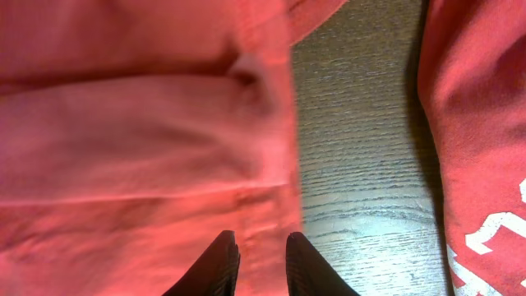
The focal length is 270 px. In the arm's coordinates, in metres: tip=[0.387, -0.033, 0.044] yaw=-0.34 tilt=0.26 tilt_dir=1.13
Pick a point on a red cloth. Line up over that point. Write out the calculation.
Red cloth: at (472, 75)
Where the gripper would land: (258, 195)
Offset right in the picture ≈ 0.098 m
Offset up in the picture ≈ 0.063 m
Picture right, in the arm's axes = (cos(yaw), sin(yaw)) = (cos(-0.34), sin(-0.34)) = (0.943, -0.333)
Picture up, in the arm's axes = (-sin(yaw), cos(yaw)) = (0.333, 0.943)
Move = offset right * picture right + offset up * picture up = 0.098 * (0.943, -0.333) + 0.063 * (0.333, 0.943) = (0.113, 0.027) m
Goal = tip + move = (0.387, -0.033) + (0.113, 0.027) = (0.500, -0.006) m
Length of the move = sqrt(0.113^2 + 0.027^2) = 0.116 m
Lined up before the move (within 0.02 m)? 0.116 >= 0.02, so no
